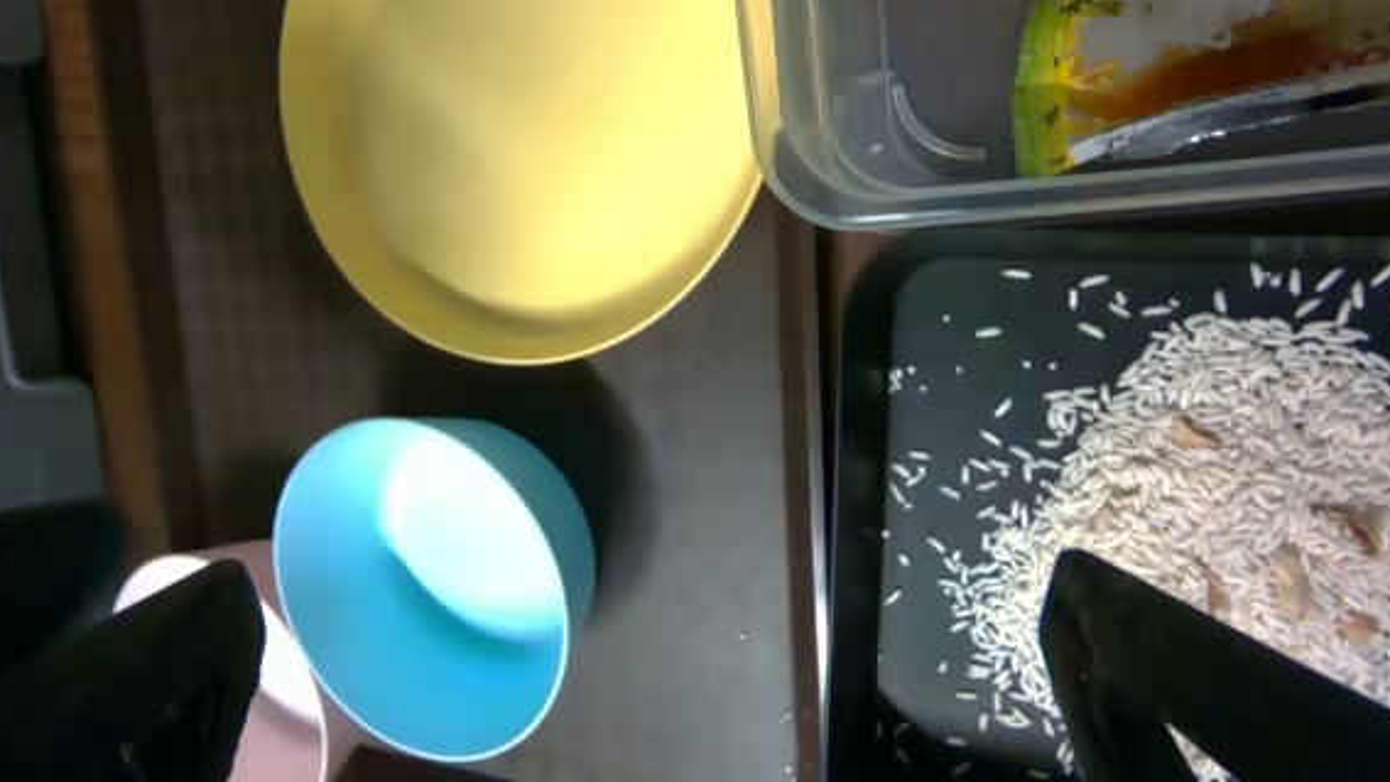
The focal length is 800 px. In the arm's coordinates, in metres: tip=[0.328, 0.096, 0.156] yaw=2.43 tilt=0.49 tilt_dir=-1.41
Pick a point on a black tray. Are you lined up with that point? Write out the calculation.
Black tray: pixel (896, 712)
Going straight down, the gripper lands at: (838, 392)
Error right in the image ~ 0.021 m
Error up in the image ~ -0.105 m
Image right, in the arm's axes = (cos(yaw), sin(yaw)) = (cos(2.43), sin(2.43)) = (-0.757, 0.653)
Image up, in the arm's axes = (-sin(yaw), cos(yaw)) = (-0.653, -0.757)
Move = error right * image right + error up * image up = 0.021 * (-0.757, 0.653) + (-0.105) * (-0.653, -0.757) = (0.053, 0.093) m
Goal = tip + move = (0.328, 0.096) + (0.053, 0.093) = (0.381, 0.189) m
Length of the move = sqrt(0.053**2 + 0.093**2) = 0.107 m
Lined up (within 0.02 m)? 0.107 >= 0.02, so no
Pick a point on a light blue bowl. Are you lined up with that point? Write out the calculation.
Light blue bowl: pixel (432, 545)
Going straight down, the gripper lands at: (838, 392)
Error right in the image ~ -0.156 m
Error up in the image ~ -0.075 m
Image right, in the arm's axes = (cos(yaw), sin(yaw)) = (cos(2.43), sin(2.43)) = (-0.757, 0.653)
Image up, in the arm's axes = (-sin(yaw), cos(yaw)) = (-0.653, -0.757)
Move = error right * image right + error up * image up = -0.156 * (-0.757, 0.653) + (-0.075) * (-0.653, -0.757) = (0.167, -0.045) m
Goal = tip + move = (0.328, 0.096) + (0.167, -0.045) = (0.495, 0.051) m
Length of the move = sqrt(0.167**2 + (-0.045)**2) = 0.173 m
Lined up (within 0.02 m)? 0.173 >= 0.02, so no
